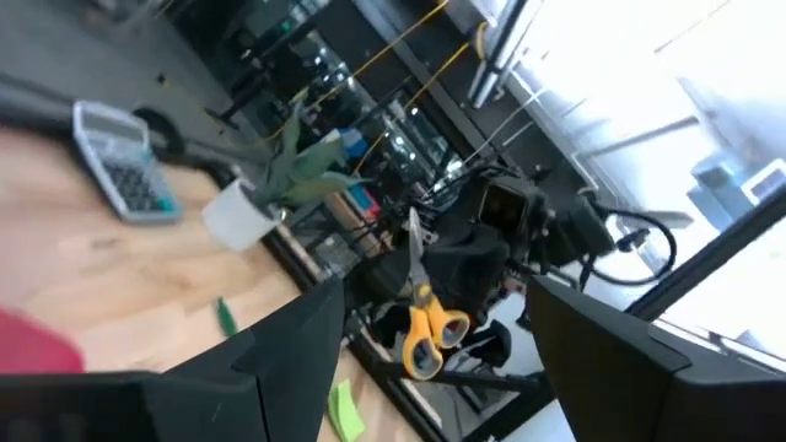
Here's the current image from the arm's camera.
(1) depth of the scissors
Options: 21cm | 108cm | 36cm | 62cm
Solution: 36cm
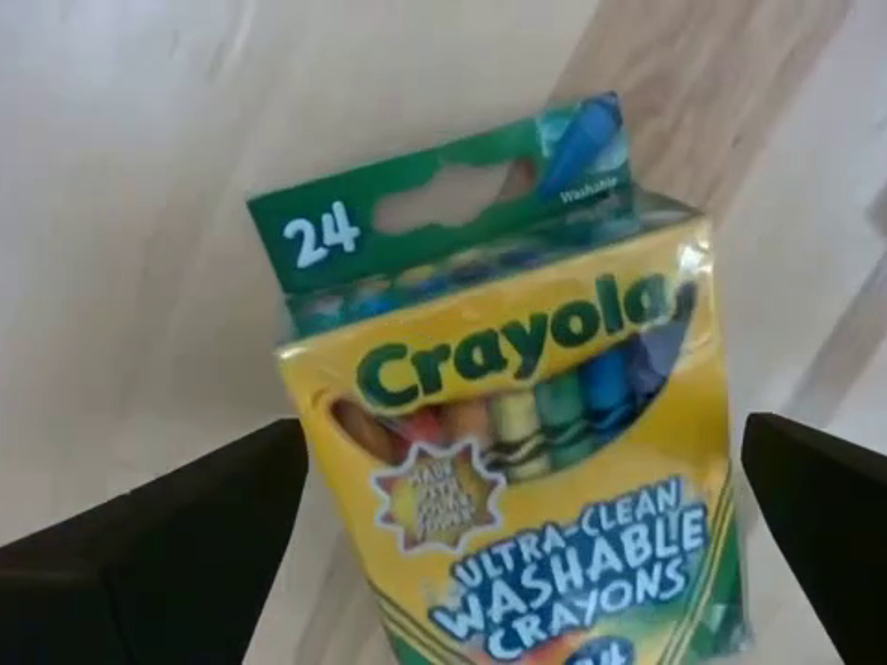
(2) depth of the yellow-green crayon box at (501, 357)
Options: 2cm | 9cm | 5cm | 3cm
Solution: 9cm
